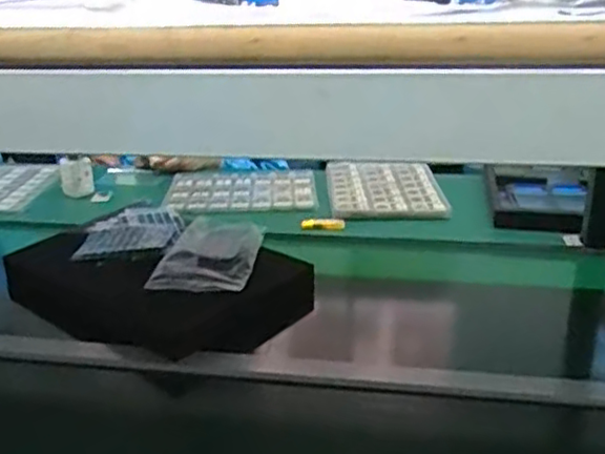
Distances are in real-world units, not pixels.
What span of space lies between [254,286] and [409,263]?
0.41 meters

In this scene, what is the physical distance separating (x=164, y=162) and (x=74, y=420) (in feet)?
2.64

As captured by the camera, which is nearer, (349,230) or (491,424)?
(491,424)

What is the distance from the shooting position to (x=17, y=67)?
31.6 cm

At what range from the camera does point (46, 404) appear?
948 millimetres

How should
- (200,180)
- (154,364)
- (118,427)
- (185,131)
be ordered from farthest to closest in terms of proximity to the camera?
(200,180) > (118,427) > (154,364) > (185,131)

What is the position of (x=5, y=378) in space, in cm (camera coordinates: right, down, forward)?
(-41.1, 21.0, 93.2)

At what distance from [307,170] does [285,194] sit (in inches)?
7.91

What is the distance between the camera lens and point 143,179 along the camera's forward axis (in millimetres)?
1666

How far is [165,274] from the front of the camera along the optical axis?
102.5cm

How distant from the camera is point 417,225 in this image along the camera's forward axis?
136.1 centimetres

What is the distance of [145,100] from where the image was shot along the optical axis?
1.002 feet

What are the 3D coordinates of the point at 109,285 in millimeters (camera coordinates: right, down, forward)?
(-324, 98, 1135)

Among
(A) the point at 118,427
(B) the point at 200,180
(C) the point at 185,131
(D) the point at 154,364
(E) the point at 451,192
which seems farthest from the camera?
(B) the point at 200,180

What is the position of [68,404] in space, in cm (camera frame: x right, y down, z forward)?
(-33.0, 25.0, 95.7)

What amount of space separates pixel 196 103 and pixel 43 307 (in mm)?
1007

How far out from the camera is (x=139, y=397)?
0.94 m

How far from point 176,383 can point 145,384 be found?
1.78 inches

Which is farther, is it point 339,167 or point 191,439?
point 339,167

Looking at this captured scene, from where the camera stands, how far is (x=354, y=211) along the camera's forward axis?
1381 mm

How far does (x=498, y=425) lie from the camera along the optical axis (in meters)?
1.17

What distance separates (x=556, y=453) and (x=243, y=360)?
0.86m

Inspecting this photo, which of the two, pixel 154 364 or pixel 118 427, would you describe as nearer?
pixel 154 364
